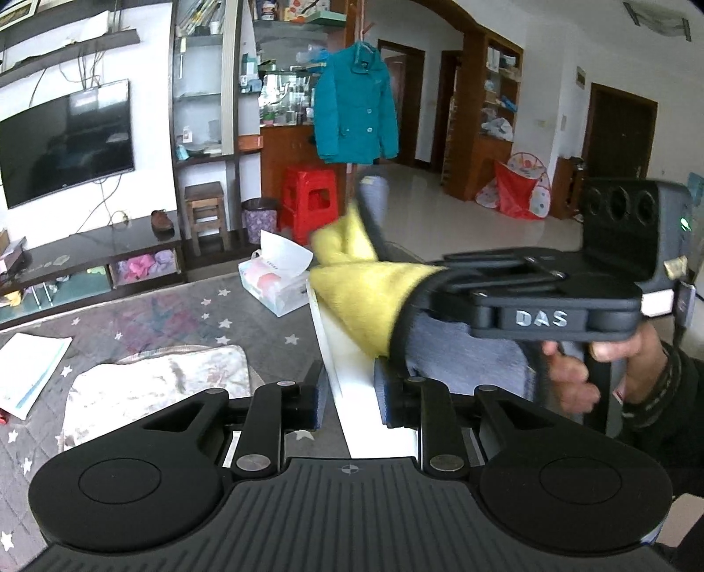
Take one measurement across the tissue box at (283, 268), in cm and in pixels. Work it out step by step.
Real size ≈ 11.6 cm
Edges: (260, 302), (300, 245)
Size in pixels = √((300 - 260)² + (302 - 245)²) = 70 px
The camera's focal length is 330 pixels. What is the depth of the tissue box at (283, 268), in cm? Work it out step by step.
Distance from the camera = focal length · real size / size in pixels = 330 · 11.6 / 70 = 54.7 cm
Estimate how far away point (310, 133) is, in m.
2.224
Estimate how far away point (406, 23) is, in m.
3.396
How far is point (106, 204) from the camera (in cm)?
171.4
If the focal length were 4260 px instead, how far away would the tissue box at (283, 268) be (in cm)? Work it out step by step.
Distance from the camera = focal length · real size / size in pixels = 4260 · 11.6 / 70 = 705.9 cm
